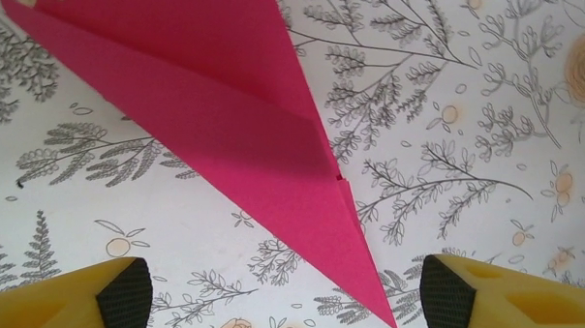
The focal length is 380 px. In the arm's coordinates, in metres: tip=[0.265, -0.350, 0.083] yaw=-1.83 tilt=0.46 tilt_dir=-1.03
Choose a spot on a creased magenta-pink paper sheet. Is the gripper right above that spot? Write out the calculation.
Creased magenta-pink paper sheet: at (183, 39)
Spot straight below the gripper: (232, 200)
Offset right in the picture ≈ -0.017 m
Offset up in the picture ≈ 0.064 m
Picture right, in the arm's axes = (cos(yaw), sin(yaw)) = (cos(-1.83), sin(-1.83)) = (-0.256, -0.967)
Picture up, in the arm's axes = (-sin(yaw), cos(yaw)) = (0.967, -0.256)
Move = offset right × picture right + offset up × picture up = -0.017 × (-0.256, -0.967) + 0.064 × (0.967, -0.256) = (0.066, 0.000) m
New position = tip + move = (0.265, -0.350) + (0.066, 0.000) = (0.331, -0.350) m
Length of the move = √(0.066² + 0.000²) = 0.066 m
Lined up (within 0.02 m)? 0.066 ≥ 0.02, so no
